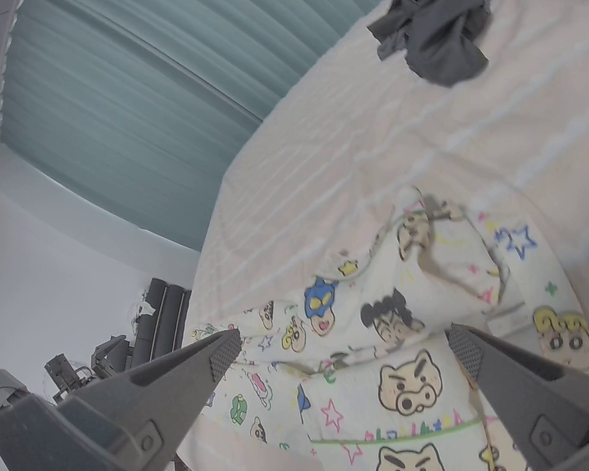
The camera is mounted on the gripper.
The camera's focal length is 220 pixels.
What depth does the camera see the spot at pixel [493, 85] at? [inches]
roughly 6 in
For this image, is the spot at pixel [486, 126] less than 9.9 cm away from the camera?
no
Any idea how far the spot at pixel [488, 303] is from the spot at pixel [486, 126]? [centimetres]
roughly 17 cm
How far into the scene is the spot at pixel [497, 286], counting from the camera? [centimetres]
roughly 11 cm
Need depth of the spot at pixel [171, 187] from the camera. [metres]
roughly 1.92 m
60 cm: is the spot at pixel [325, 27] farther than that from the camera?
yes
